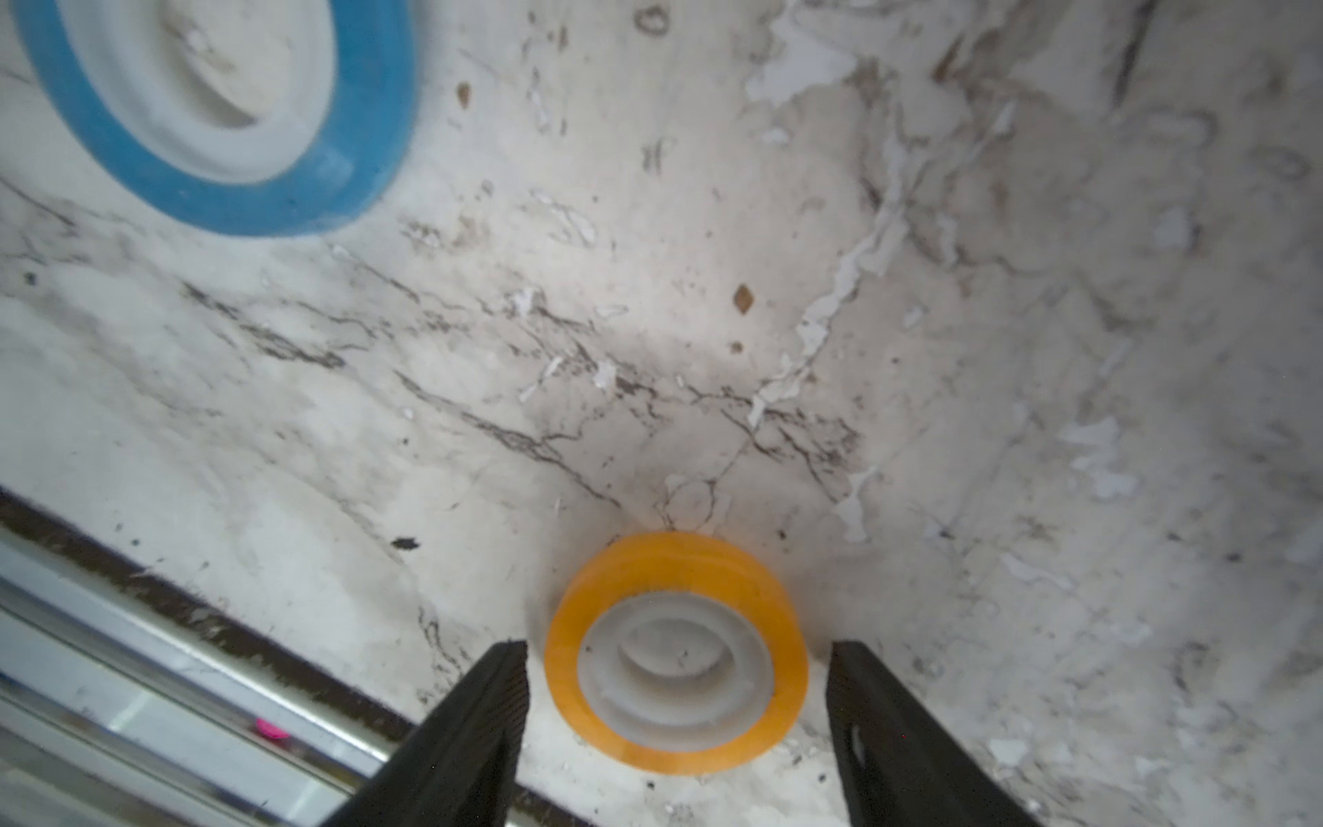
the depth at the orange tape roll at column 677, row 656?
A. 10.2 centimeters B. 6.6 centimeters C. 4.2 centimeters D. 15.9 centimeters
A

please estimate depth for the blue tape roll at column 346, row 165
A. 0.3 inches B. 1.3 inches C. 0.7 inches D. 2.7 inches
D

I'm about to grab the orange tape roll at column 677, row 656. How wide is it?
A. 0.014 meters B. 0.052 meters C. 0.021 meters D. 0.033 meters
B

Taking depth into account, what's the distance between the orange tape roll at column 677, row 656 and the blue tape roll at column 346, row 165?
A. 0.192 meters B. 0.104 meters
B

